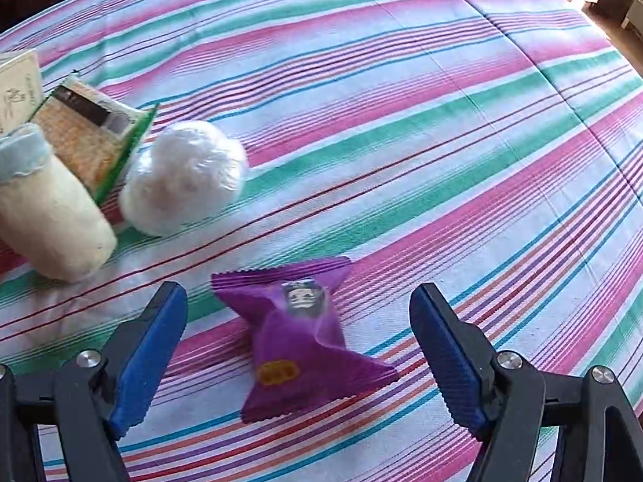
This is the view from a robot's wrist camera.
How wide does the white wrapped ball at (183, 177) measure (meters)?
roughly 0.043 m
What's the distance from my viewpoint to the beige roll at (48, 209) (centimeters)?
roughly 11.7 cm
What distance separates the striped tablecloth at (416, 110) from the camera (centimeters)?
roughly 20.6 cm
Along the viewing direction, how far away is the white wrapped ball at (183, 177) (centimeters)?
roughly 14.5 cm
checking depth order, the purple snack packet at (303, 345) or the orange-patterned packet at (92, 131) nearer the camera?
the purple snack packet
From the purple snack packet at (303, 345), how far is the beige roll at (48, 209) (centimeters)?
roughly 11.0 cm
